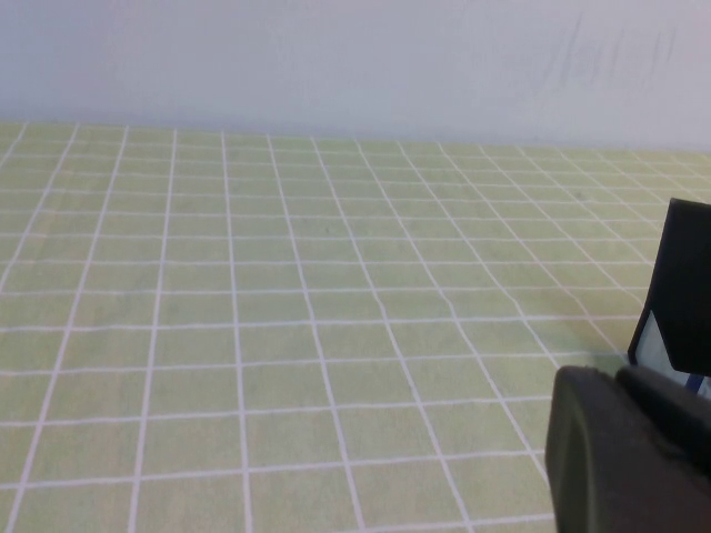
The spot at pixel (241, 331) — depth? Report lengths in metres.
0.416
Checking: how far is the spot at pixel (661, 438) from my camera right now? Report lengths in metres.
0.087
Not the pixel distance, the real one: how far is the spot at pixel (666, 490) from the spot at pixel (104, 319)? Report lengths in metres.
0.383
For this image, determine the depth of the spot at pixel (614, 191). Report lengths in metres.
0.728
I want to know how far the spot at pixel (104, 319) is from the camera. Report lengths in metres.
0.410
What's the as-the-crow-flies distance from the spot at pixel (661, 438) to the spot at pixel (614, 191)? Report lengths in metres.
0.694
